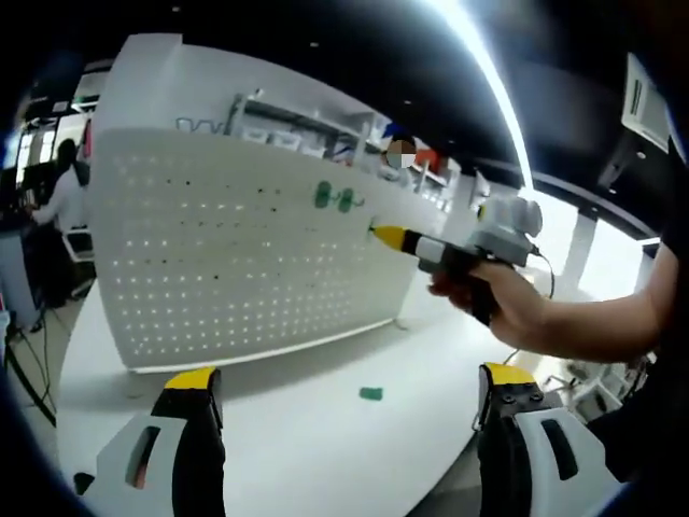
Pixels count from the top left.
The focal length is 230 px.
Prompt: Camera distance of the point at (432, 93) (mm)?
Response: ~2326 millimetres.

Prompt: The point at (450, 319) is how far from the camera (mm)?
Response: ~774 millimetres.

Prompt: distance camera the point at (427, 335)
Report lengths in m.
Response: ~0.636 metres.

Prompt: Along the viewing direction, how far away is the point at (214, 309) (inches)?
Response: ~12.0 inches.

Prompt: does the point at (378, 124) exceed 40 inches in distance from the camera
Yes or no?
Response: Yes.

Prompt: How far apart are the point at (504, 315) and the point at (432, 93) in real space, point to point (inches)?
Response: ~131.1 inches.

